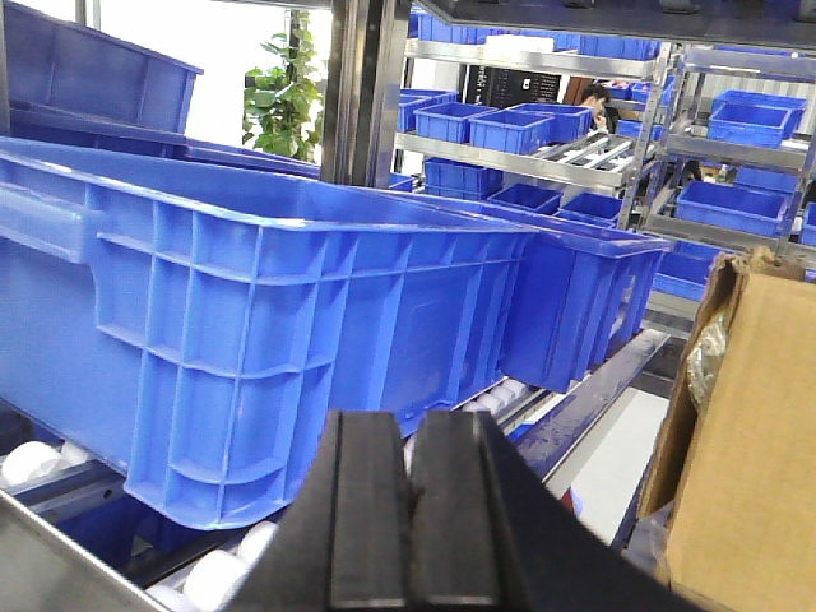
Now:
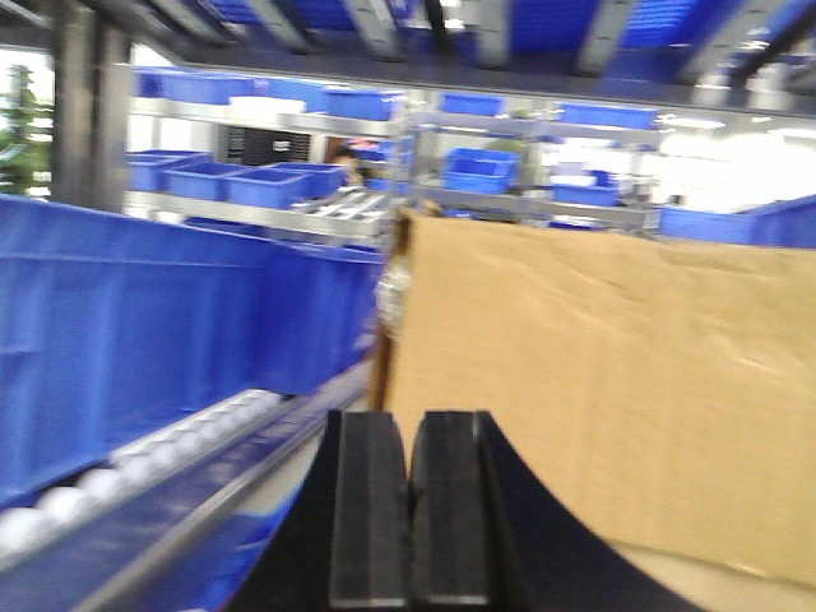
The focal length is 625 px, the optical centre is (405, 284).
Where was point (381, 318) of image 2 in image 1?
[680, 377]
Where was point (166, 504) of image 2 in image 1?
hidden
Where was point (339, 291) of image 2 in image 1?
[602, 285]
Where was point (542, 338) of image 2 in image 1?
out of view
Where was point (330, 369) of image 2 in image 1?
[584, 366]
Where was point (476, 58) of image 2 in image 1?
[795, 10]
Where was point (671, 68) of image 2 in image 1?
out of view
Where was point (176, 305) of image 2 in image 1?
[443, 304]
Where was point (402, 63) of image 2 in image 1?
[691, 15]
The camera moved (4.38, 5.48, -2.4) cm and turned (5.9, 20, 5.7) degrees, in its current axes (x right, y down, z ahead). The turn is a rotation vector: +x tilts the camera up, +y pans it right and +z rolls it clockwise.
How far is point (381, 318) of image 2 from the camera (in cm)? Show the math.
Same point in image 1: (680, 377)
Lens distortion: small
Without the rotation = (680, 377) rotated by (-5.9, -20, -5.7) degrees = (459, 418)
Parallax in y = 418 - 318 = 100 px
Pixels from centre = 418 - 284 = 134 px
Depth = (focal length · move down - pixels from centre · move ahead) / parallax = (625 · 5.48 - 134 · (-2.4)) / 100 = (3425 - (-321.6)) / 100 = 3746.6 / 100 = 37.5 cm
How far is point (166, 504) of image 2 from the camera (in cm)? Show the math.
Same point in image 1: hidden, so can't triangulate
Depth by eye ≈ 33.3 cm
